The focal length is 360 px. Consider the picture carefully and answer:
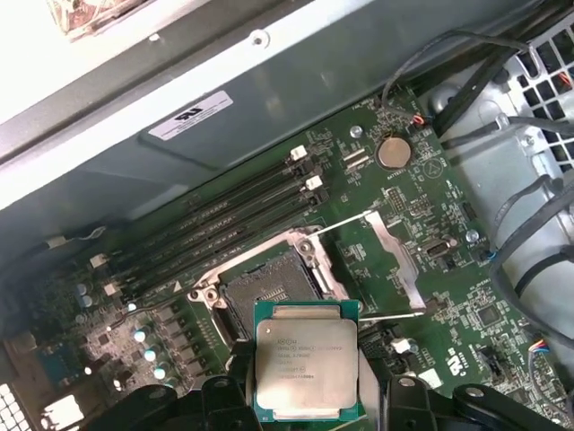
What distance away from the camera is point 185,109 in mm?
120

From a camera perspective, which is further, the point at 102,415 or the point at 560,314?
the point at 560,314

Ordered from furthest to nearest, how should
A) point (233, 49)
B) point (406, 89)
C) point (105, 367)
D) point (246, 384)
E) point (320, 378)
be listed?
point (105, 367) → point (406, 89) → point (320, 378) → point (246, 384) → point (233, 49)

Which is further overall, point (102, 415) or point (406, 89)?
point (406, 89)

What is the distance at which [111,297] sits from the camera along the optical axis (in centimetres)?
24.9

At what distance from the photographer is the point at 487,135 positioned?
0.793ft

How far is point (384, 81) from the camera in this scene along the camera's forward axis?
8.59 inches

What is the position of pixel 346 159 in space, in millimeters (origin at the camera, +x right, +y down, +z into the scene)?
(39, -40, 234)

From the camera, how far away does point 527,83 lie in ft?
0.726

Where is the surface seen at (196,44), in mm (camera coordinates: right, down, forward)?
(-22, -43, 86)

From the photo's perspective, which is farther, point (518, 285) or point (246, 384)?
point (518, 285)

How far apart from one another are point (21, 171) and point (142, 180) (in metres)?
0.085

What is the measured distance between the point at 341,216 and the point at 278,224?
1.66 inches

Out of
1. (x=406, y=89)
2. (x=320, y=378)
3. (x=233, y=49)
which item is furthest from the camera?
(x=406, y=89)

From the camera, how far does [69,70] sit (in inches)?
10.23

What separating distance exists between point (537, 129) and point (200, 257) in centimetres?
24.1

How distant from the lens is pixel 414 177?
0.232 meters

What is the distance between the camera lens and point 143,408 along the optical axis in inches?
3.75

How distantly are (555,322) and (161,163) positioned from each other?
0.899 feet

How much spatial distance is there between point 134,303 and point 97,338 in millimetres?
42

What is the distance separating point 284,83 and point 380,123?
110 mm

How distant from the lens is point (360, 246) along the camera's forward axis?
23.6 centimetres

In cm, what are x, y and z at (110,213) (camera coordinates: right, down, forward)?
(-10.7, -0.4, 21.4)
